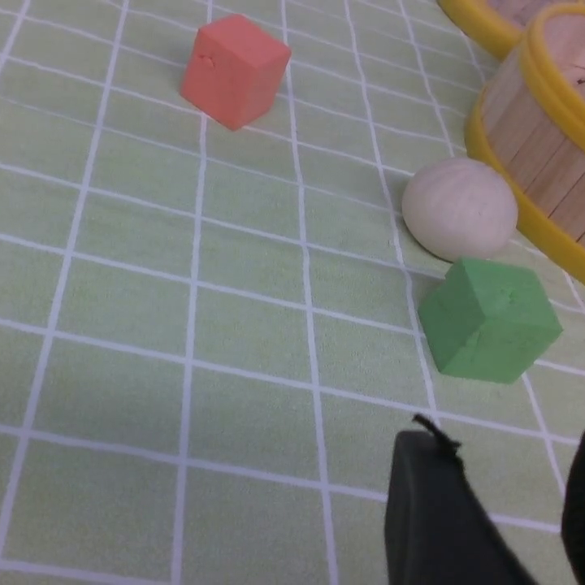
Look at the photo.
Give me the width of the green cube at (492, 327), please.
5.4 cm
